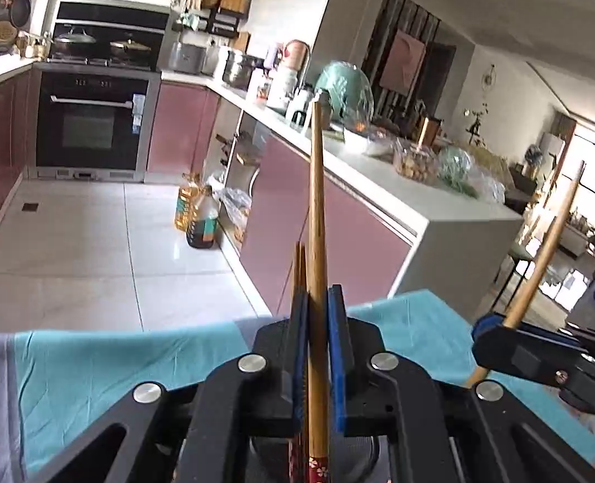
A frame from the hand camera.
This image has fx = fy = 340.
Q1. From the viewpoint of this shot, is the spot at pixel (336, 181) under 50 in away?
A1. Yes.

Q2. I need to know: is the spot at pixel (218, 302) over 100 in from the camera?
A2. No.

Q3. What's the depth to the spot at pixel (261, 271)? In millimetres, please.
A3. 1395 mm.

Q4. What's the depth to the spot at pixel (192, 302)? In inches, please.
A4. 56.5 in.

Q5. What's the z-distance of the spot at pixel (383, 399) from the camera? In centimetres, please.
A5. 7.2 cm.

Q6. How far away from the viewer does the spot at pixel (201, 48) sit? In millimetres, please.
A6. 1991 mm.

